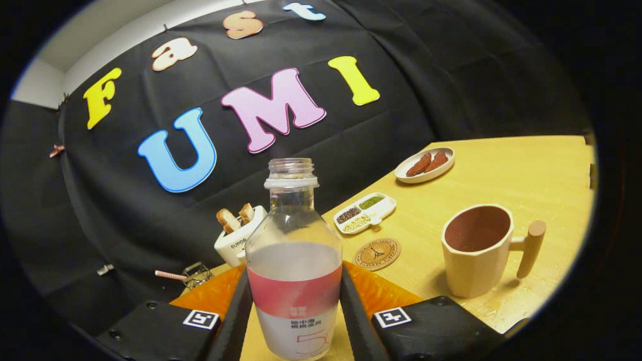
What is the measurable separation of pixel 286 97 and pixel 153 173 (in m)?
0.621

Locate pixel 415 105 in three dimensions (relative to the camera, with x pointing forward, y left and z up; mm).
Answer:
(967, -518, 456)

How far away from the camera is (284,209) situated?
4.54 inches

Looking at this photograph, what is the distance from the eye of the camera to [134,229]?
53.4cm

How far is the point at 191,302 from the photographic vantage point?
0.242 ft

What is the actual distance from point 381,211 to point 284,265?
0.427 m

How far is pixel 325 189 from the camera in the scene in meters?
0.783

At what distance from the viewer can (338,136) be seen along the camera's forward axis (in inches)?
31.89

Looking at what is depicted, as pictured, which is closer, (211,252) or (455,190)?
(455,190)

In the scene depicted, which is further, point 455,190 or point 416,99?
point 416,99

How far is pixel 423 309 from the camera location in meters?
0.068

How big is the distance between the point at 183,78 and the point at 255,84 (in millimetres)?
326

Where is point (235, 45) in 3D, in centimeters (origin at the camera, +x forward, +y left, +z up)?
(68.7, 37.0, 71.5)

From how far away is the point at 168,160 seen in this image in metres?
0.600

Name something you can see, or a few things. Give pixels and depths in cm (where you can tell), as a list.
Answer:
- round cork coaster [377,253]: 33.7 cm
- cream cup [477,254]
- clear uncapped bottle [293,273]
- orange mat [388,291]: 9.8 cm
- wooden table [519,172]

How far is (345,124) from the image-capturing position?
82.3 cm

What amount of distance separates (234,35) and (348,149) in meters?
0.847

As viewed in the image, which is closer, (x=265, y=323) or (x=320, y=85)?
(x=265, y=323)
